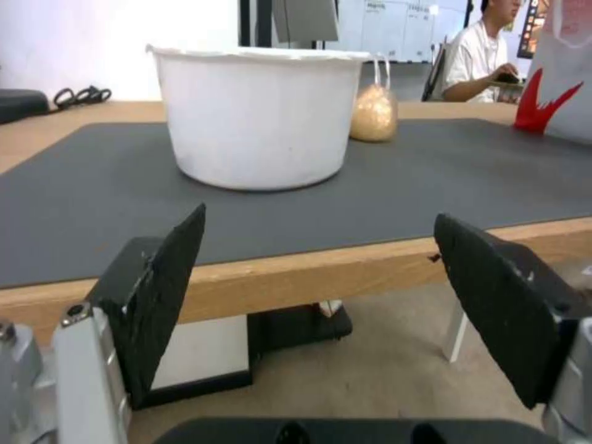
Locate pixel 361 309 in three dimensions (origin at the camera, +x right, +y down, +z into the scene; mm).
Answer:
(317, 309, 1429)

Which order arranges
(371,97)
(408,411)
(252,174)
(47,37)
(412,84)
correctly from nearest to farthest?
(252,174) < (371,97) < (47,37) < (408,411) < (412,84)

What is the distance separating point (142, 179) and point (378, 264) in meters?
0.242

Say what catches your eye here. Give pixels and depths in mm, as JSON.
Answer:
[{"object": "bowl", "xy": [259, 117], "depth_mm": 254}]

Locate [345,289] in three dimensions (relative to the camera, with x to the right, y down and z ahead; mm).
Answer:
(37, 37, 226)

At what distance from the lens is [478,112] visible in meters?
0.768

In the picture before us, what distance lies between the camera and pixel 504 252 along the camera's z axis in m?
0.093

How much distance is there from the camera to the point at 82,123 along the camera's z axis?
0.517 m

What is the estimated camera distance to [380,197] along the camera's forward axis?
297 millimetres

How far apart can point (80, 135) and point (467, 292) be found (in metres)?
0.511

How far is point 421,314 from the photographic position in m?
1.418

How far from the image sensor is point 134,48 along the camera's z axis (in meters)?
0.717

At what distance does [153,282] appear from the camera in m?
0.090

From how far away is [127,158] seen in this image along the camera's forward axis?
0.358 metres

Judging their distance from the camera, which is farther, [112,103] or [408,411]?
[408,411]

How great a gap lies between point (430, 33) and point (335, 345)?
277.7 centimetres

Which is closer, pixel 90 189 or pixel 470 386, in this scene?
pixel 90 189

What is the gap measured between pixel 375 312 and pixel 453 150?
1063mm
